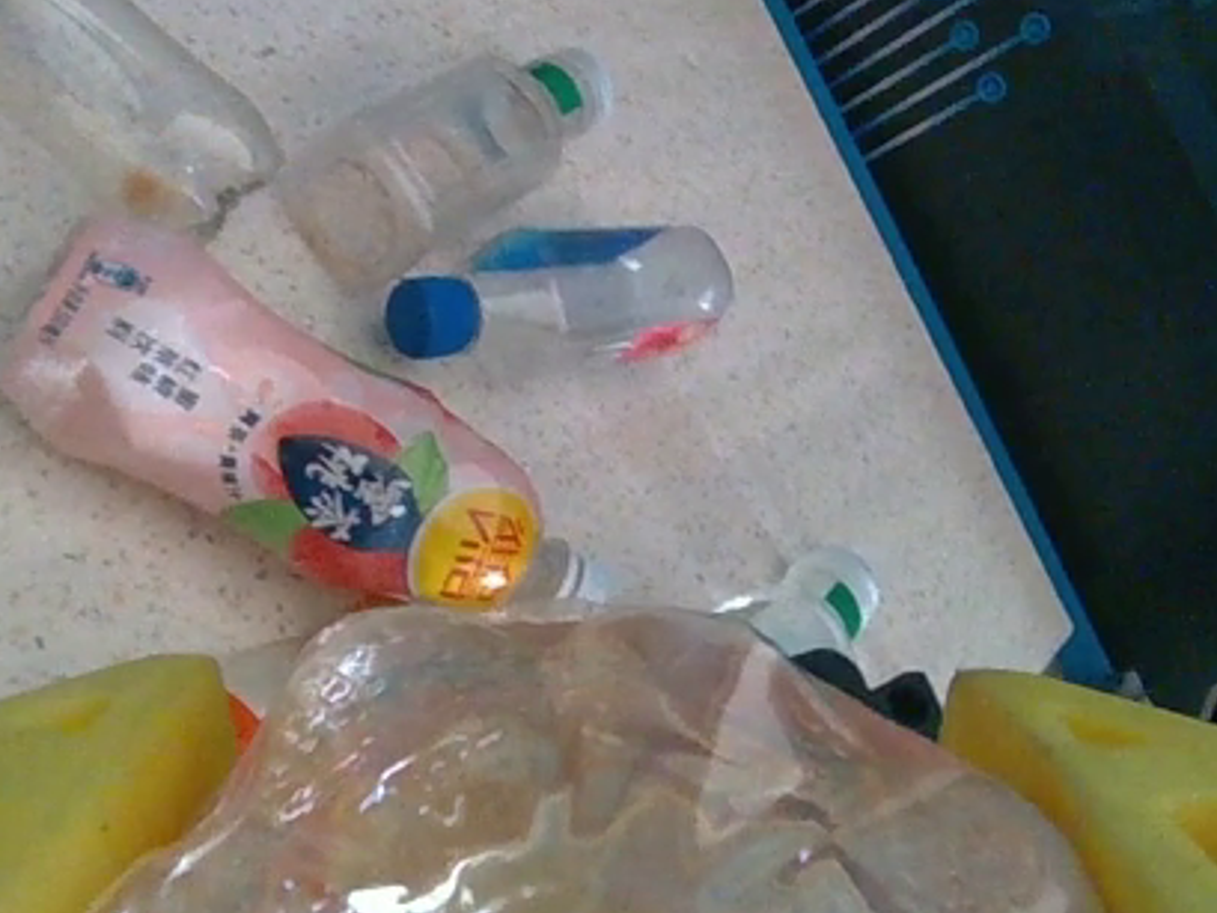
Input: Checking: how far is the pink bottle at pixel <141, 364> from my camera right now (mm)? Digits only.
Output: 317
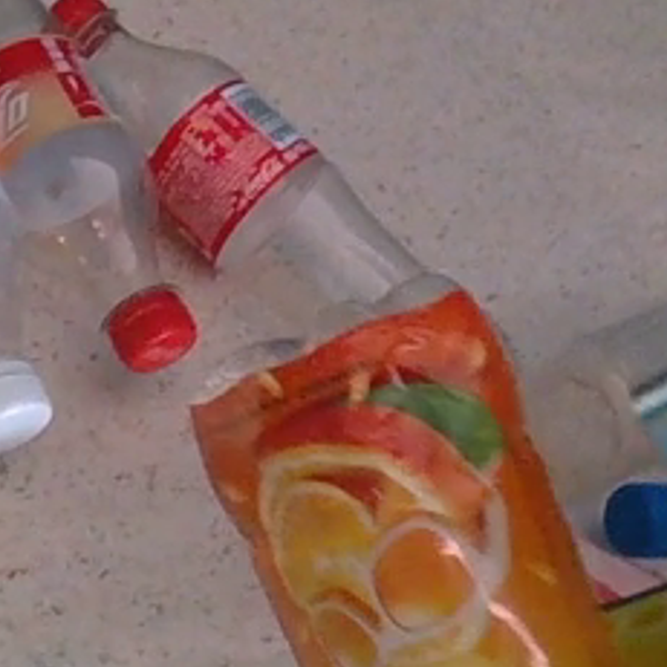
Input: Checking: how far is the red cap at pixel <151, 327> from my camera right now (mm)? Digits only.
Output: 395
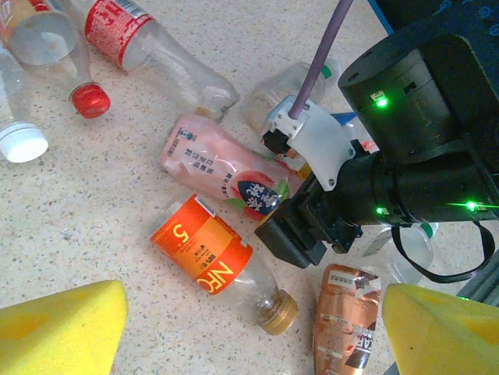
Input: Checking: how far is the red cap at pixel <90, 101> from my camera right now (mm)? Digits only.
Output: 271
